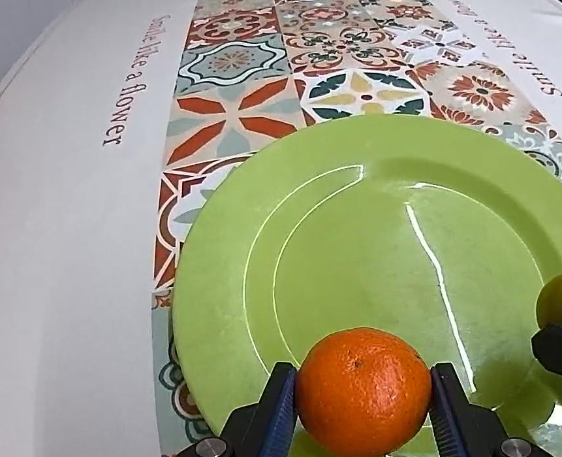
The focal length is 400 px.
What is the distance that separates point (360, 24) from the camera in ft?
1.27

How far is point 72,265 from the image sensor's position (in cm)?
22.2

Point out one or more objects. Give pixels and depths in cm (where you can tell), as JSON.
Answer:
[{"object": "green plate", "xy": [342, 233], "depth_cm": 20.4}, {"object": "big table", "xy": [9, 252]}, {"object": "orange", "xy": [365, 391], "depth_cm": 9.6}]

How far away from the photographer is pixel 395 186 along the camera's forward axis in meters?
0.22

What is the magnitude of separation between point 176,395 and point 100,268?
3.63 inches

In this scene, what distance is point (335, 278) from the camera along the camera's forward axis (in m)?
0.19

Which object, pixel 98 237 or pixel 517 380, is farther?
pixel 98 237

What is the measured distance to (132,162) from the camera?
273 millimetres

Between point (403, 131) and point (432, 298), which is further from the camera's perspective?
point (403, 131)

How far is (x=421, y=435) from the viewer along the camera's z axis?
0.13m

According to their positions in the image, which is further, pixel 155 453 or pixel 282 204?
pixel 282 204

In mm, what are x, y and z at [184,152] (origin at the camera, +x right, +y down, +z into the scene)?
(-68, -53, 271)

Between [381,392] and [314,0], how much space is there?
476mm

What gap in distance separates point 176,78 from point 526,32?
403mm

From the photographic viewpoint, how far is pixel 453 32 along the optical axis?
373 millimetres

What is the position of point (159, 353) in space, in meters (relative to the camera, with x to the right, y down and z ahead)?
(-0.060, 0.057, 0.181)

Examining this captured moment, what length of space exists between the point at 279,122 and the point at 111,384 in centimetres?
19.8

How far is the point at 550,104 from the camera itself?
0.28m
